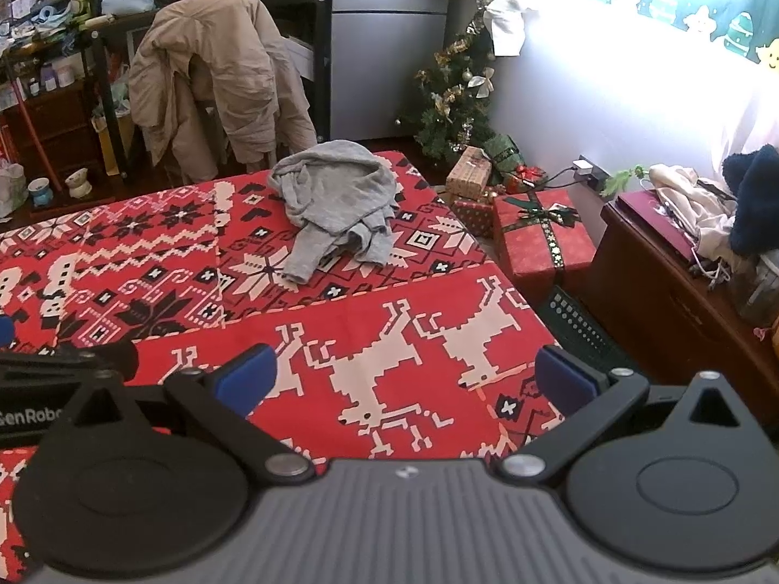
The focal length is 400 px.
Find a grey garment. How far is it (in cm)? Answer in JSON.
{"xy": [335, 189], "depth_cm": 51.3}
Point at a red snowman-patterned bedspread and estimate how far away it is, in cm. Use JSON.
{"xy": [405, 358], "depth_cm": 36.8}
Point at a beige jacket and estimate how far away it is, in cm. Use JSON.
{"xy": [206, 47], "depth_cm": 90.0}
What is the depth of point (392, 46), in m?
1.54
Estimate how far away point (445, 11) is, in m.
1.52
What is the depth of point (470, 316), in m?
0.41
